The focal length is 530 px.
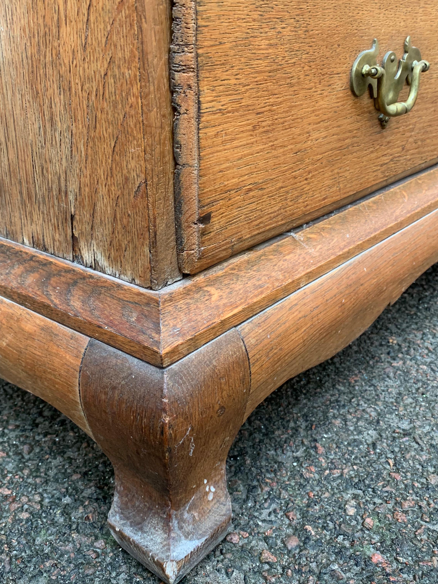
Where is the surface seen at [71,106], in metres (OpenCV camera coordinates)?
(-0.13, -0.17, 0.48)

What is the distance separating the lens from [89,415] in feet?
1.81

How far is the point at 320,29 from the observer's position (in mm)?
547

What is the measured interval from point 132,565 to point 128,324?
278mm

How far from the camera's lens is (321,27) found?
55 centimetres

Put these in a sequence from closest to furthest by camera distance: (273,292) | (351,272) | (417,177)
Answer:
(273,292) < (351,272) < (417,177)

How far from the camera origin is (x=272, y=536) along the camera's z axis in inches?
24.4

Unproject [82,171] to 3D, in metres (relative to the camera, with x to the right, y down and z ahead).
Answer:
(-0.13, -0.11, 0.50)

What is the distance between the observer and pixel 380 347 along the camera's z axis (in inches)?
39.0

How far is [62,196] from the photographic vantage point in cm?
53

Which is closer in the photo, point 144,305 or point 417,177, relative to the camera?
point 144,305

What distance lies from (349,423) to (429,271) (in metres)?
0.61

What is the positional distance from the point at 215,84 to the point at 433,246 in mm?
568

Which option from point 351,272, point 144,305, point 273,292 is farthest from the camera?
point 351,272

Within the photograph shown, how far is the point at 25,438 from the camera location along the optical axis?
0.76m

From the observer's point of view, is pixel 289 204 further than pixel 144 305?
Yes

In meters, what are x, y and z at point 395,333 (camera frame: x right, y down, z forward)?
(0.34, 0.08, 1.03)

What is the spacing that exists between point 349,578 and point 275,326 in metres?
0.27

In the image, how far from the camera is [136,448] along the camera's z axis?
0.51m

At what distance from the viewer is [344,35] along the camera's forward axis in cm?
58

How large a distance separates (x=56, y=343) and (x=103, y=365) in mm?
74

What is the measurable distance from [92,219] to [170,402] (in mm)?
191
